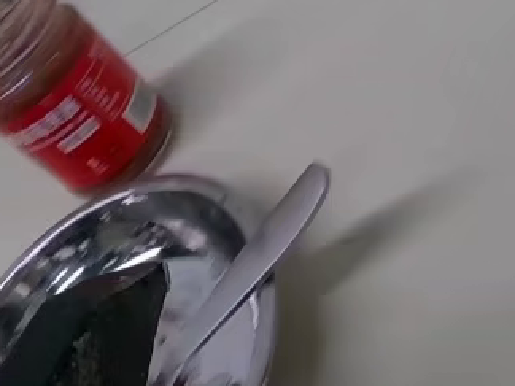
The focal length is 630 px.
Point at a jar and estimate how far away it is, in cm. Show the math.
Position in the image: (19, 56)
Endpoints: (9, 137), (102, 39)
Size in pixels = √((102 - 9)² + (137 - 39)²) = 135 px
True size ≈ 5.4 cm
Depth = focal length · true size / size in pixels = 630 · 5.4 / 135 = 25.2 cm
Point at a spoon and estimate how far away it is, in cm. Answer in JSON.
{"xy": [291, 215], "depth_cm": 17.2}
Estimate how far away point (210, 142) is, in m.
0.27
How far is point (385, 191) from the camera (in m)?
0.20
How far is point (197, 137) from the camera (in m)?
0.27
